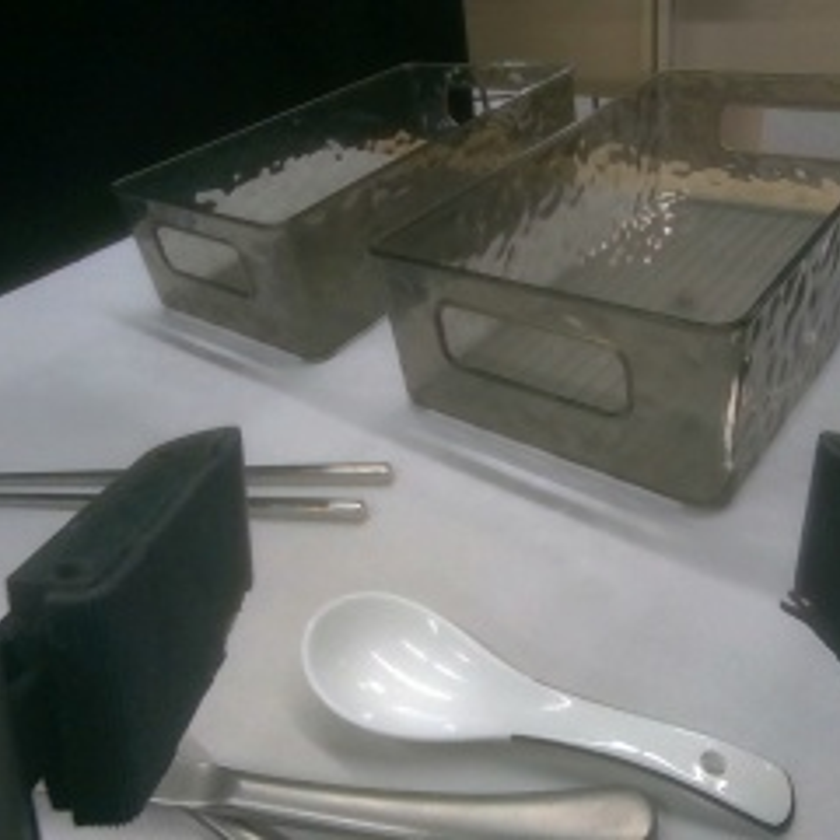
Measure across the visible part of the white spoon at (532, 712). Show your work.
True size ≈ 13.4 cm
Opposite edges: (304, 636), (792, 799)
Size in the image = √((792 − 304)² + (799 − 636)²) = 515 px
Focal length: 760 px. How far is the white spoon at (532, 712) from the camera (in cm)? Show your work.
Distance = focal length × true size ÷ size in the image = 760 × 13.4 ÷ 515 = 19.8 cm
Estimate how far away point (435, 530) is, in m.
0.282
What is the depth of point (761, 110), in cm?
42.9
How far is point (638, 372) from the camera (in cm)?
24.8
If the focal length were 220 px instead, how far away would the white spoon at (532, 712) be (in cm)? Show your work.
Distance = focal length × true size ÷ size in the image = 220 × 13.4 ÷ 515 = 5.7 cm
